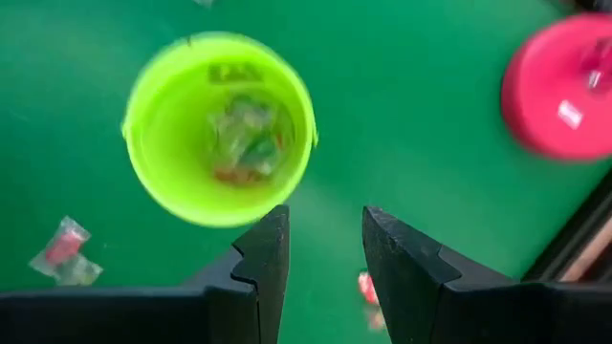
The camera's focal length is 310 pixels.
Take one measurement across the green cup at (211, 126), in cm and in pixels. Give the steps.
True size ≈ 15.0 cm
Endpoints: (133, 87), (304, 172)
Size in pixels = √((304 − 133)² + (172 − 87)²) = 191 px
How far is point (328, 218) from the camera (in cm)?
36.4
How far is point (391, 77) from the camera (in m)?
0.35
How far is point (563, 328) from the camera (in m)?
0.04
